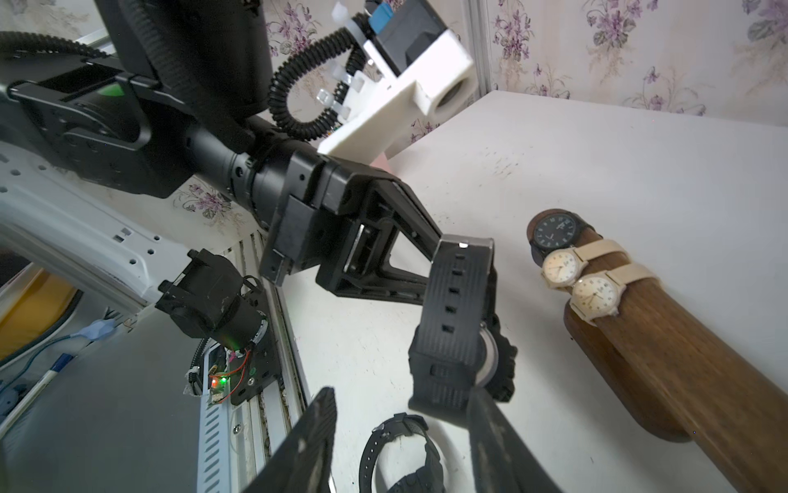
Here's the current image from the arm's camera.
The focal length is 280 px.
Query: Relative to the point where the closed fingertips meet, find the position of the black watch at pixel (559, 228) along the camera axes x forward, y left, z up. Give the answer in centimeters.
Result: (17.7, -16.0, 6.6)
